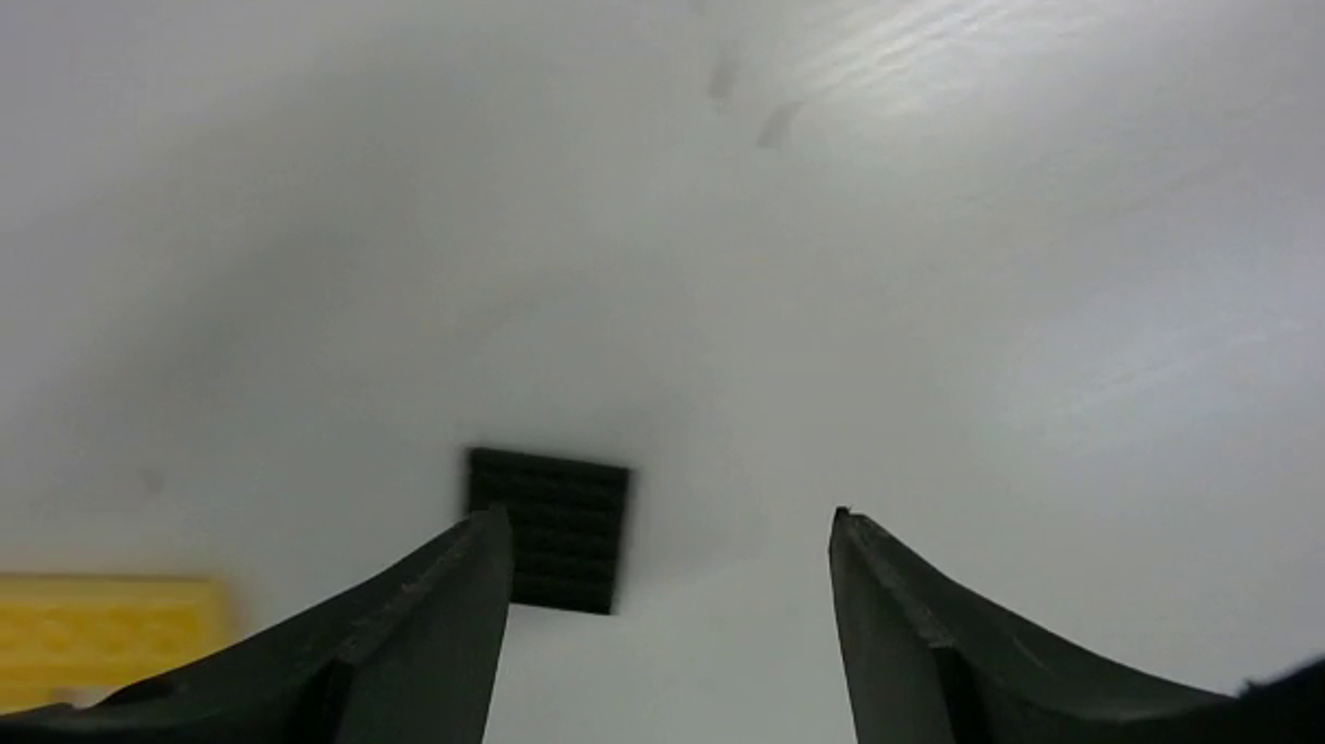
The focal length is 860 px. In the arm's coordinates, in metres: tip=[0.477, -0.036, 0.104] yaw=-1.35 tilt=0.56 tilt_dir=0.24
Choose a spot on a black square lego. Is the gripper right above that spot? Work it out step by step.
Black square lego: pixel (564, 505)
Where the gripper would land: (684, 389)
Gap right in the picture: about -0.036 m
Gap up in the picture: about -0.035 m
Picture right, in the arm's axes = (cos(yaw), sin(yaw)) = (cos(-1.35), sin(-1.35)) = (0.219, -0.976)
Picture up, in the arm's axes = (-sin(yaw), cos(yaw)) = (0.976, 0.219)
Move = gap right * picture right + gap up * picture up = -0.036 * (0.219, -0.976) + (-0.035) * (0.976, 0.219) = (-0.042, 0.027) m
New position = tip + move = (0.477, -0.036) + (-0.042, 0.027) = (0.435, -0.009) m
Distance to move = sqrt((-0.042)^2 + 0.027^2) = 0.050 m
Lined up (within 0.02 m)? 0.050 >= 0.02, so no
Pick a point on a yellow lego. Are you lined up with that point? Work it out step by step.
Yellow lego: pixel (75, 631)
Where the gripper would land: (684, 389)
Gap right in the picture: about -0.182 m
Gap up in the picture: about -0.071 m
Picture right, in the arm's axes = (cos(yaw), sin(yaw)) = (cos(-1.35), sin(-1.35)) = (0.219, -0.976)
Picture up, in the arm's axes = (-sin(yaw), cos(yaw)) = (0.976, 0.219)
Move = gap right * picture right + gap up * picture up = -0.182 * (0.219, -0.976) + (-0.071) * (0.976, 0.219) = (-0.109, 0.162) m
New position = tip + move = (0.477, -0.036) + (-0.109, 0.162) = (0.368, 0.126) m
Distance to move = sqrt((-0.109)^2 + 0.162^2) = 0.195 m
Lined up (within 0.02 m)? 0.195 >= 0.02, so no
